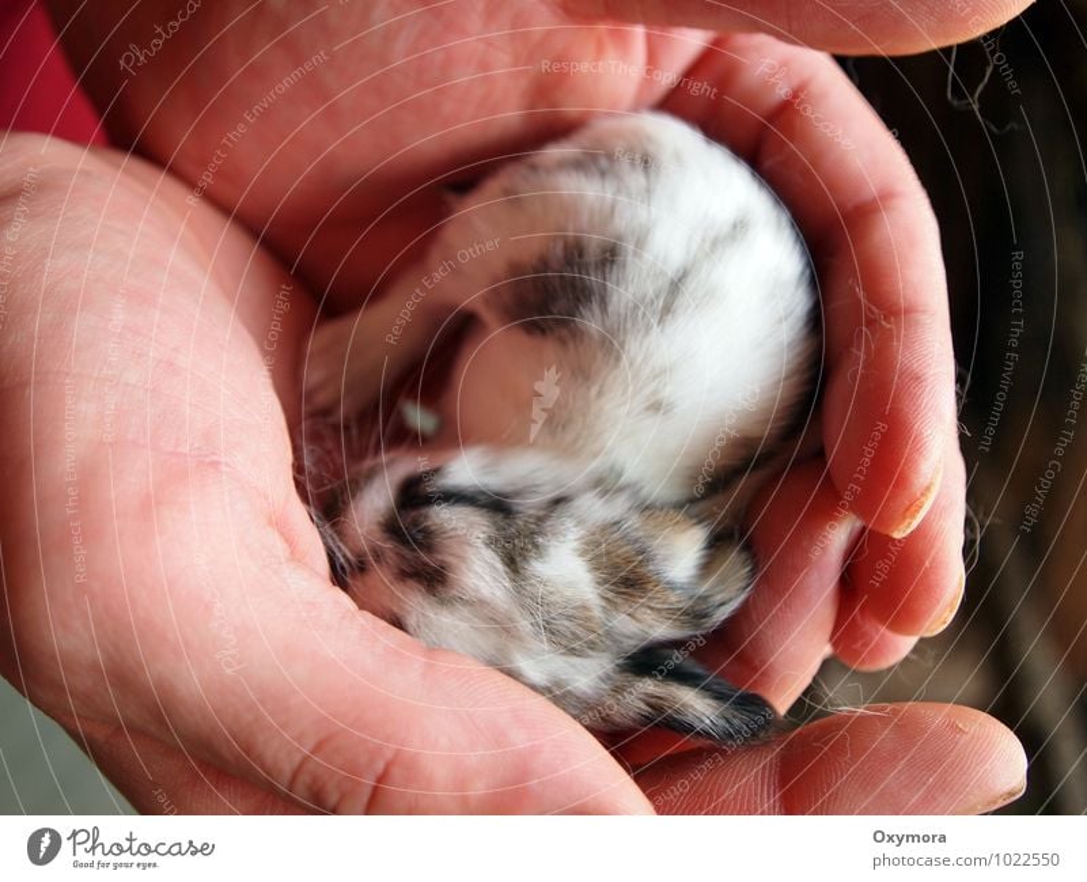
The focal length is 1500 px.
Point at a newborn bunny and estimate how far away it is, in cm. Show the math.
Location: (583, 423)
Endpoints: (529, 684), (648, 113)
Size in the image = √((648 − 529)² + (684 − 113)²) = 583 px
True size ≈ 8.3 cm
Distance from the camera = focal length × true size ÷ size in the image = 1500 × 8.3 ÷ 583 = 21.4 cm
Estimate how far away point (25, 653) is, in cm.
17.7
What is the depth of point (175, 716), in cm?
17.7
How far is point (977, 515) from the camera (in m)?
0.208
